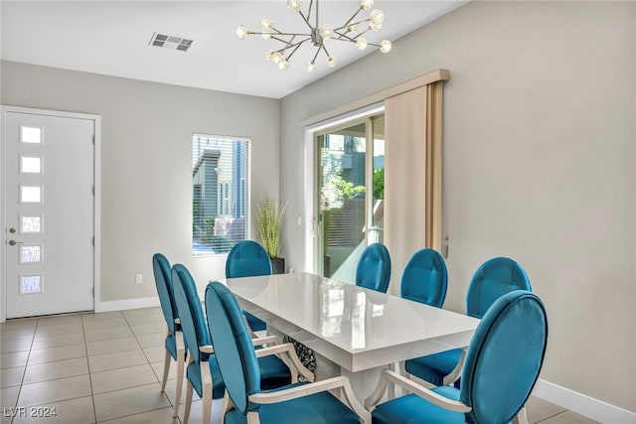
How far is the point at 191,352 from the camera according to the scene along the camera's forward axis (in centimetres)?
213

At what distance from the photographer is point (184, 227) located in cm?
566

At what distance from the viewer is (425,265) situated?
9.20 ft

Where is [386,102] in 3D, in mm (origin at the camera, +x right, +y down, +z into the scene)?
(659, -1059, 4074)

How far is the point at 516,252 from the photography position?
2.99m

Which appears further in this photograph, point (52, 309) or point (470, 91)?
point (52, 309)

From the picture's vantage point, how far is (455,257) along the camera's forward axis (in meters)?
3.45

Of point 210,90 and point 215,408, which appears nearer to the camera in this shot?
point 215,408

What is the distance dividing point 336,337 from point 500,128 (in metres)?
2.17

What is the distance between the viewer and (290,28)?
376 centimetres

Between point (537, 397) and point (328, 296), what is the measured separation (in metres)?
1.63

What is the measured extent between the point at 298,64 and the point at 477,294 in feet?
11.2

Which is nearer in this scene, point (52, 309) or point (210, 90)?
point (52, 309)

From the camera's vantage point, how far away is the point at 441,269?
2.71 meters

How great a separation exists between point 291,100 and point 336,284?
3.72m

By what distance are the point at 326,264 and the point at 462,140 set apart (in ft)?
8.82

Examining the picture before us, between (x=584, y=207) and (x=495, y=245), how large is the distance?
0.69m

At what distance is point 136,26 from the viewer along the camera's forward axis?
378 cm

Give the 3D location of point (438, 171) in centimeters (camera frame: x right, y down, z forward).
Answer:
(102, -34, 355)

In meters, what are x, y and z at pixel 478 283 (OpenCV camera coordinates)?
(0.91, 0.40, 2.38)

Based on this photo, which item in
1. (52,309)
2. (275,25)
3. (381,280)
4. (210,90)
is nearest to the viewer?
(381,280)

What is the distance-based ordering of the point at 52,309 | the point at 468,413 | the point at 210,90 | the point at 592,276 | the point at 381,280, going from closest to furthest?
the point at 468,413 → the point at 592,276 → the point at 381,280 → the point at 52,309 → the point at 210,90

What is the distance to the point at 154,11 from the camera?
11.4ft
